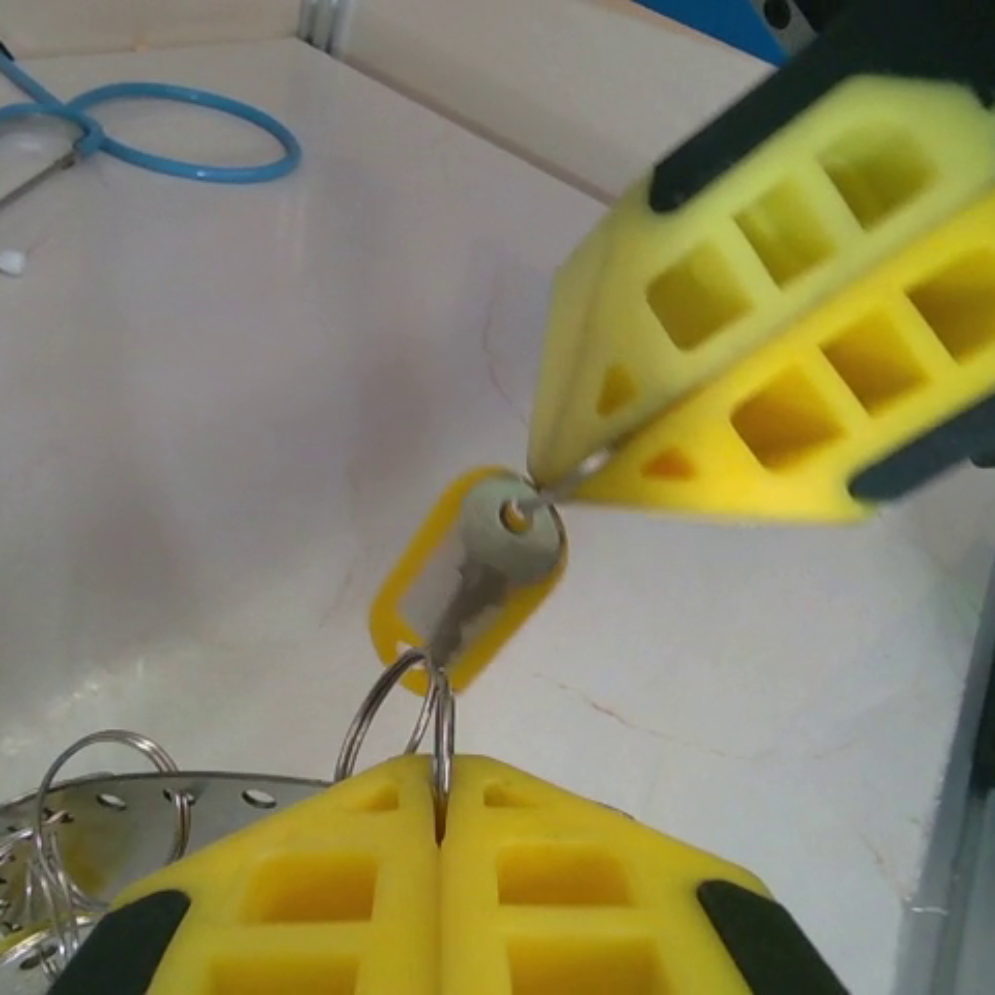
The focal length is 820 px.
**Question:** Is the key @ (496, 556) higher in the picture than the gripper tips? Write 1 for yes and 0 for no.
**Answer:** 1

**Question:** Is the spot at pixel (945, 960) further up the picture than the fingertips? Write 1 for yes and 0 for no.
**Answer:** 0

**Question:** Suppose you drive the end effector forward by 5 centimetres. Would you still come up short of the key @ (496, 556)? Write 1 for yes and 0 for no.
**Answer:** 0

